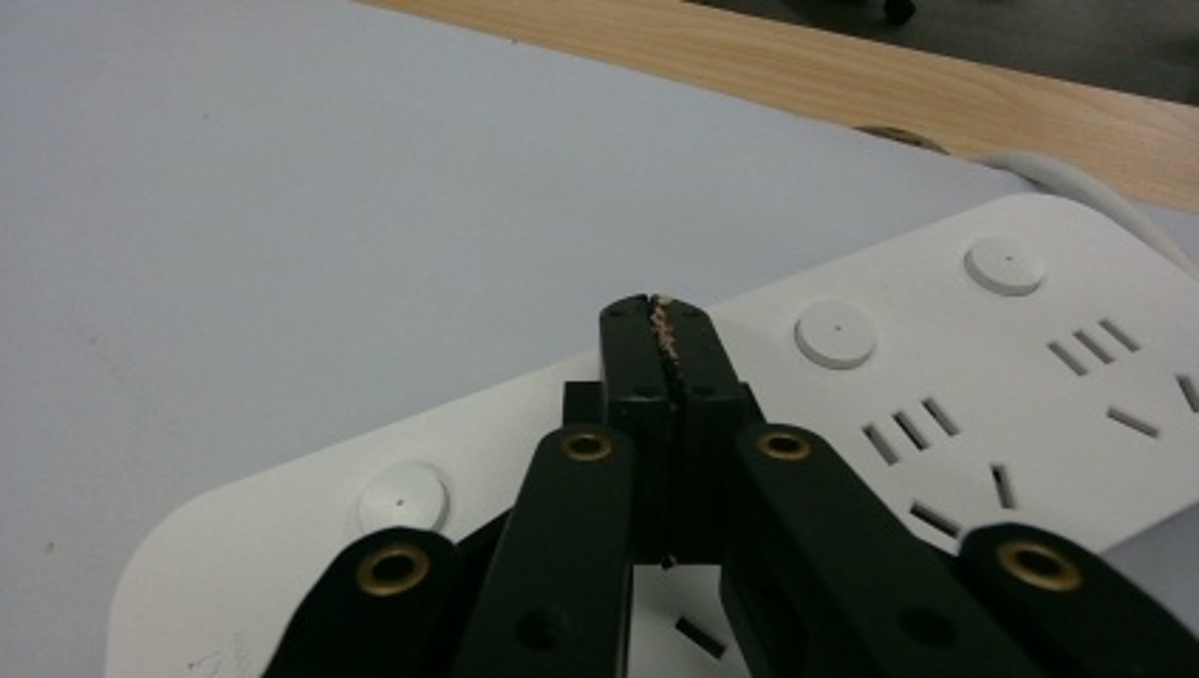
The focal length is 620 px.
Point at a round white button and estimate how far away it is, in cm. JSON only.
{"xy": [835, 331], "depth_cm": 11.5}
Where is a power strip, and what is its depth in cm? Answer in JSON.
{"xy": [977, 351], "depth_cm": 11.4}
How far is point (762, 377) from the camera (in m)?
0.111
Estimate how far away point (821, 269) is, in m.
0.127
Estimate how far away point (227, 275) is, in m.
0.177
